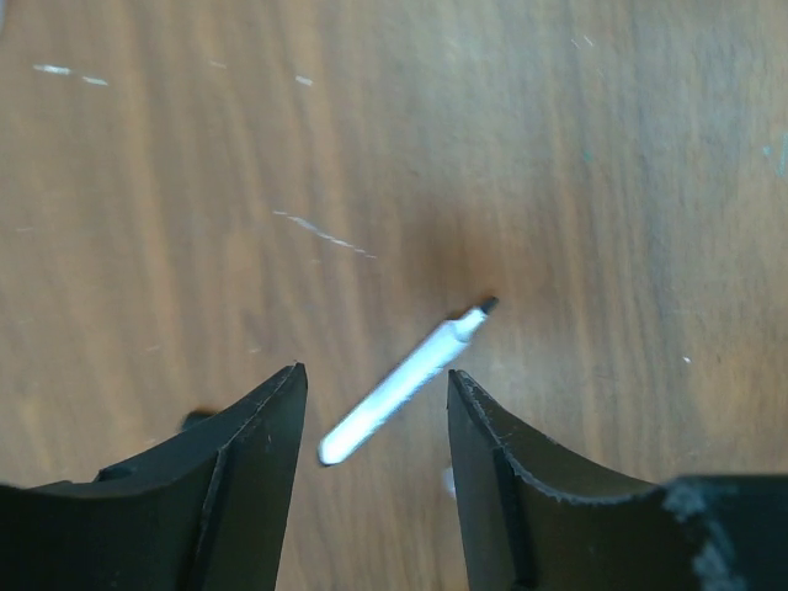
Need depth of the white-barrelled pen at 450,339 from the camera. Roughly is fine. 0.20 metres
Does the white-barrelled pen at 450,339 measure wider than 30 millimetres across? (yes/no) no
